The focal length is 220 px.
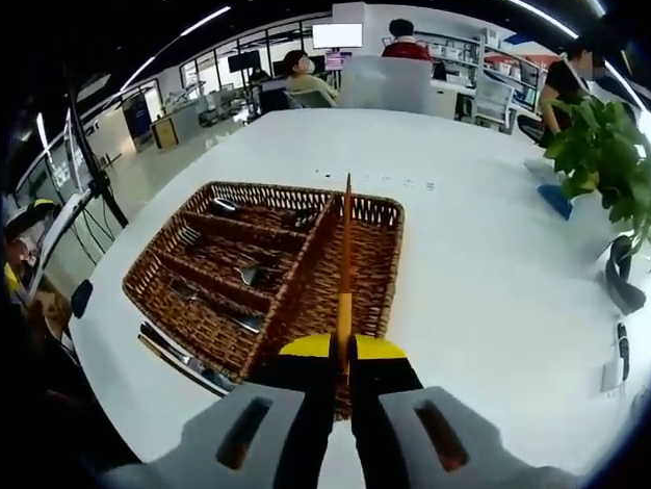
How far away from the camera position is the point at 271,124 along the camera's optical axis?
0.766 meters

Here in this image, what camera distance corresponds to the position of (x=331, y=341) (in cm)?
9.8

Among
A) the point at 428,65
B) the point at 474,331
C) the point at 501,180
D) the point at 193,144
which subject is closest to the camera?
the point at 474,331

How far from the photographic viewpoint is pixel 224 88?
4.072m

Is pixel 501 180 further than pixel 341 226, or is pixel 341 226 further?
pixel 501 180

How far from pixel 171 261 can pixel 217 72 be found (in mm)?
6204

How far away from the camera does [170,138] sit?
3540 millimetres

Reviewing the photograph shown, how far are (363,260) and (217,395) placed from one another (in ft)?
0.777

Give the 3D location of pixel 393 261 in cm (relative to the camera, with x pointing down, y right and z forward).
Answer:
(1.7, 6.7, 20.9)

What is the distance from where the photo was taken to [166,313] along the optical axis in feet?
0.771

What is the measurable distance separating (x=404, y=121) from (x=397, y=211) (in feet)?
1.991

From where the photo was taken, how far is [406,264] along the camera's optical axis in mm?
265

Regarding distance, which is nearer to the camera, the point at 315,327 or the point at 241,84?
the point at 315,327

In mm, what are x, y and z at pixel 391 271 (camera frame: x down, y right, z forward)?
(25, 62, 201)

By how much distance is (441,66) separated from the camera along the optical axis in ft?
9.716

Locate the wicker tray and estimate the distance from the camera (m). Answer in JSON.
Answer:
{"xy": [260, 280], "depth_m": 0.260}

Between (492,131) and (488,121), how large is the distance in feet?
6.617

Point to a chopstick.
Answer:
[346, 249]

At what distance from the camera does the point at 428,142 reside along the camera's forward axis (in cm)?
53.1
